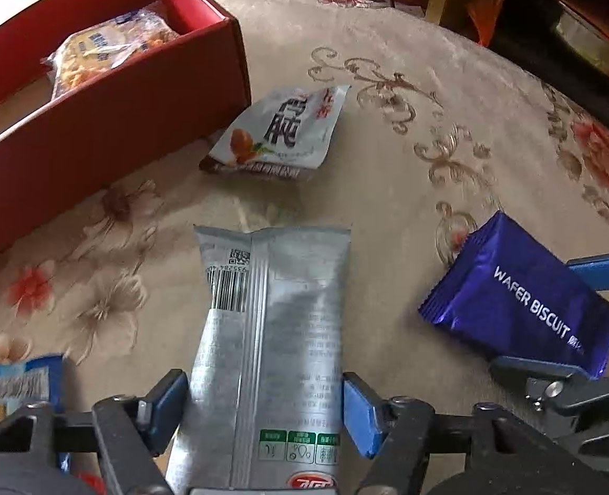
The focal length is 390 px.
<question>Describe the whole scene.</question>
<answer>Several wrapped snacks lie on a beige cloth with a floral pattern, including a long silver packet, a small white packet and a purple-blue packet labelled WAFER BISCUIT. A red box at the upper left holds another wrapped snack. Black and blue gripper parts reach in from the bottom and right.</answer>
<question>Camera distance of the red box at (x=49, y=144) in metres?</question>
<answer>~0.153 metres</answer>
<question>Range to the small blue packet at (x=17, y=391) in metres?</question>
<answer>~0.137 metres</answer>
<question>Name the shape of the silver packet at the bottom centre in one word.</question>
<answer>Rectangular</answer>
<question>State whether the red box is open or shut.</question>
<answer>Open</answer>
<question>What's the range from the camera to the point at (x=112, y=50) in metres?</question>
<answer>~0.197 metres</answer>
